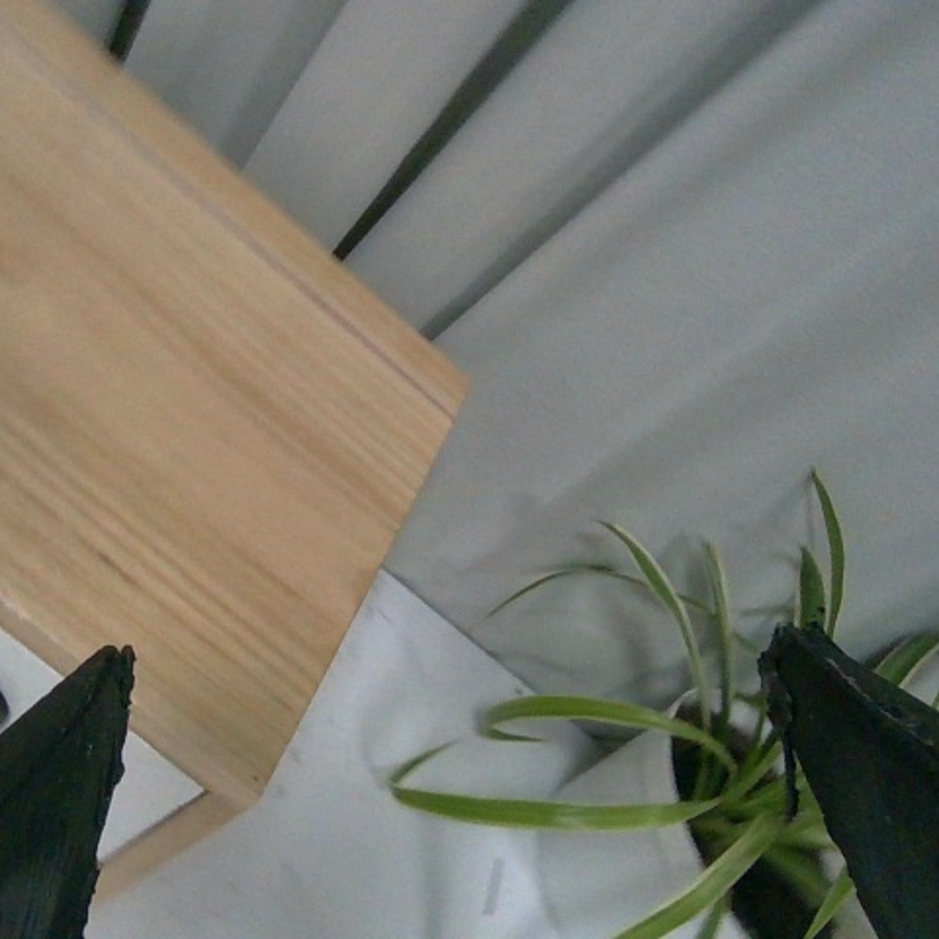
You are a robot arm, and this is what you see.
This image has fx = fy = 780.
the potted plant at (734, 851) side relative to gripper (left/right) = right
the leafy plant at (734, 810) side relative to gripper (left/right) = right
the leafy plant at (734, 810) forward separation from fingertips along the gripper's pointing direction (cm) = 20.6
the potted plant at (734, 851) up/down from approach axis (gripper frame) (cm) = down by 28.5
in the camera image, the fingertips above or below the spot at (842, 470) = below
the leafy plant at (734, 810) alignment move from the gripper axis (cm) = right by 20.4, down by 30.8
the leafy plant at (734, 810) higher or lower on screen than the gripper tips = lower
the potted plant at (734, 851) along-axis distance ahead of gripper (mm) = 166
